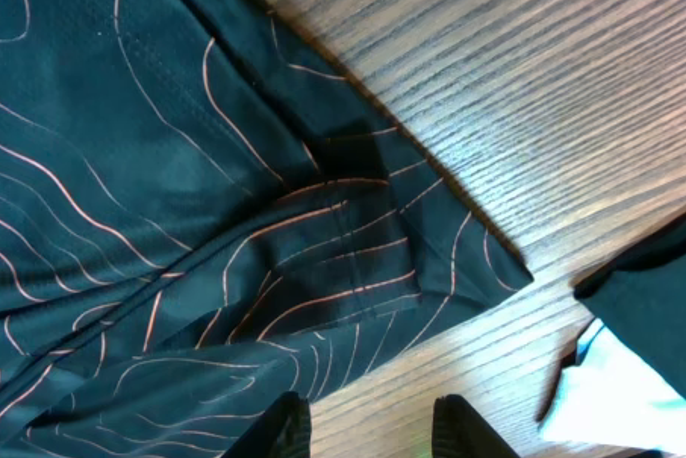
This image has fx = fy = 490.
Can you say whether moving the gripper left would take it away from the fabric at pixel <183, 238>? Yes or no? No.
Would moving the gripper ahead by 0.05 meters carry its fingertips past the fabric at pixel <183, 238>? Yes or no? No.
